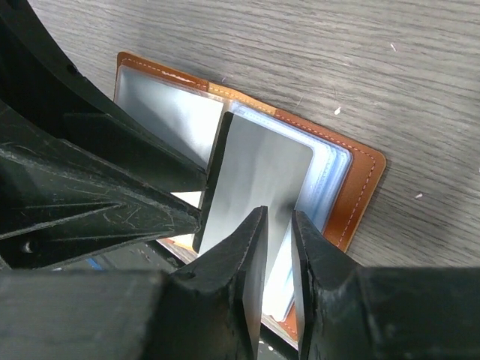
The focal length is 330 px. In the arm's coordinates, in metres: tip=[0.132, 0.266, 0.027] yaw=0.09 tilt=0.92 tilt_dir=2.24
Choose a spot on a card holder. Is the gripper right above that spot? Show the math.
Card holder: at (366, 160)
Going straight down, the gripper lands at: (286, 214)
Offset right in the picture: about 0.036 m
Offset up in the picture: about 0.027 m
Picture right, in the arm's axes = (cos(yaw), sin(yaw)) = (cos(0.09), sin(0.09)) = (0.996, 0.090)
Picture up, in the arm's axes = (-sin(yaw), cos(yaw)) = (-0.090, 0.996)
Move = offset right * picture right + offset up * picture up = 0.036 * (0.996, 0.090) + 0.027 * (-0.090, 0.996) = (0.033, 0.030) m
Goal = tip + move = (0.132, 0.266) + (0.033, 0.030) = (0.165, 0.296) m
Distance to move = sqrt(0.033^2 + 0.030^2) = 0.045 m
Lined up (within 0.02 m)? 0.045 >= 0.02, so no
